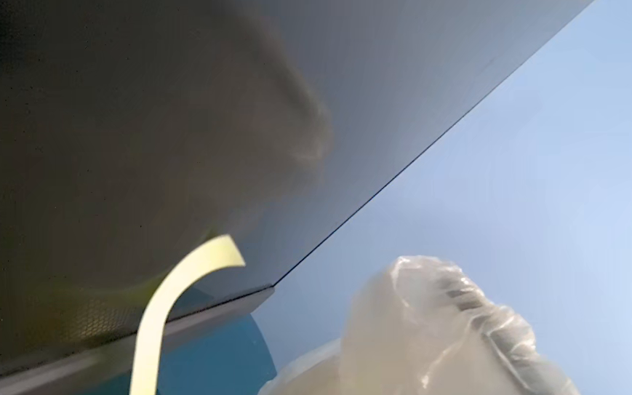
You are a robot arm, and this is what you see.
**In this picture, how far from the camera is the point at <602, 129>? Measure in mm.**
482 mm

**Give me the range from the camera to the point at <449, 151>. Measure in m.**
0.497 m

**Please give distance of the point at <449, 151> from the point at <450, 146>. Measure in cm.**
0.4 cm

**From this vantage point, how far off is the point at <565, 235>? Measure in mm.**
484 mm

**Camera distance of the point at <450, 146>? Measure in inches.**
19.6 in

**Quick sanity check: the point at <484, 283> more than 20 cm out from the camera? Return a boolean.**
true

